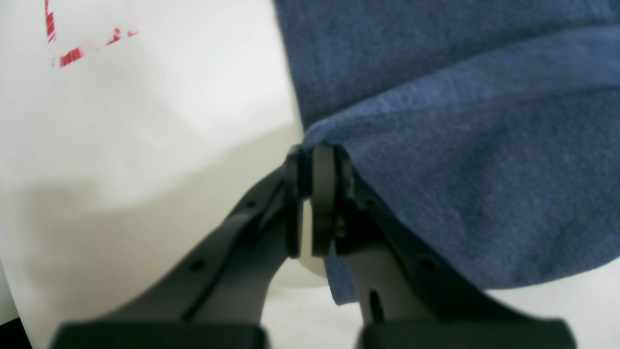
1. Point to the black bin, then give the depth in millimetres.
no black bin in view
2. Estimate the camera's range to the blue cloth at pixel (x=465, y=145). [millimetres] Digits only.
126
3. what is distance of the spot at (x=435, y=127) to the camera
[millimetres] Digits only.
127
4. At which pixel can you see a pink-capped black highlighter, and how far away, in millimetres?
not in frame
